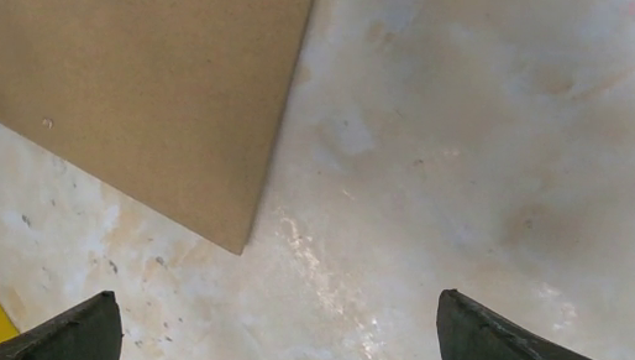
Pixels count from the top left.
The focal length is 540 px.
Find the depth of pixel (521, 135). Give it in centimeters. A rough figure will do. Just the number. 15
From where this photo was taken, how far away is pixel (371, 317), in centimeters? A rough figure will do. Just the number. 19
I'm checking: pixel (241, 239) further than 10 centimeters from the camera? yep
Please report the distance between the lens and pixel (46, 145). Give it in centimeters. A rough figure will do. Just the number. 23
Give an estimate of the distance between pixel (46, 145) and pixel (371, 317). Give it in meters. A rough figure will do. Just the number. 0.16
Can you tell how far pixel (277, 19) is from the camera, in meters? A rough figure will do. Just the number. 0.17
